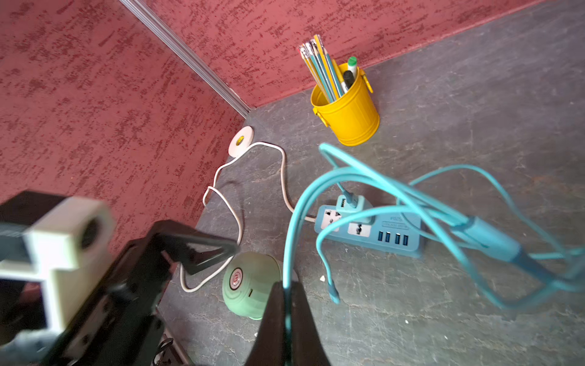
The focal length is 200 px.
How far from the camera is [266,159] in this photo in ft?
1.990

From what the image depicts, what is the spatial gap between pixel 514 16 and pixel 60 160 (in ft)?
3.211

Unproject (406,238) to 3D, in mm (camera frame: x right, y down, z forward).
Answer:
(154, 72, 269)

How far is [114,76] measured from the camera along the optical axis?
584 mm

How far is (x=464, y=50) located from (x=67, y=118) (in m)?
0.891

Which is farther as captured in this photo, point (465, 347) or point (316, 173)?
point (316, 173)

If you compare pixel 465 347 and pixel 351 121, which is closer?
pixel 465 347

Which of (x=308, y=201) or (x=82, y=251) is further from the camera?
(x=82, y=251)

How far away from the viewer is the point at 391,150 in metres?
0.372

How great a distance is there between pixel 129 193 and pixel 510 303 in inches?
31.77

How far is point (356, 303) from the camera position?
297mm

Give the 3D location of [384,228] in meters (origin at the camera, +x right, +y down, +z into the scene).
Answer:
(0.134, 0.065, 0.288)

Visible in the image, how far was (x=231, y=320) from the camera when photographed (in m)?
0.419

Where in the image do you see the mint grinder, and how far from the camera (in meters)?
(245, 285), 0.289 meters

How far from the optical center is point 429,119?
35.3cm

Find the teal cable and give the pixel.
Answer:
[289, 248]

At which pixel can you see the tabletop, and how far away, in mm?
(411, 317), 252 mm

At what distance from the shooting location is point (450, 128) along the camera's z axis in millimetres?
324

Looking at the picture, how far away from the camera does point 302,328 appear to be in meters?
0.069

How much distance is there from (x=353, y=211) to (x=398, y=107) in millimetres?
248
